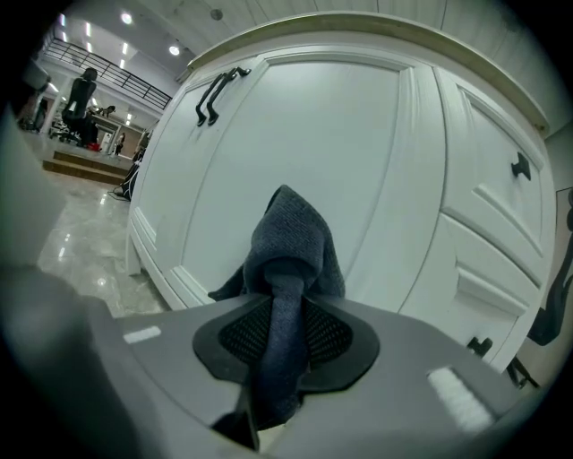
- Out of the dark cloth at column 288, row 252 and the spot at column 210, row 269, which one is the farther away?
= spot at column 210, row 269
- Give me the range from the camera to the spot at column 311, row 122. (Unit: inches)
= 4.2
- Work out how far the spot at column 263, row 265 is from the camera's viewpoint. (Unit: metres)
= 0.096
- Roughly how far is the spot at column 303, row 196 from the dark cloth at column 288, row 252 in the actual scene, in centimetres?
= 4.5
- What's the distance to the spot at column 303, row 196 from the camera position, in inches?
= 4.2
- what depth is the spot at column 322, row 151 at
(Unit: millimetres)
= 102
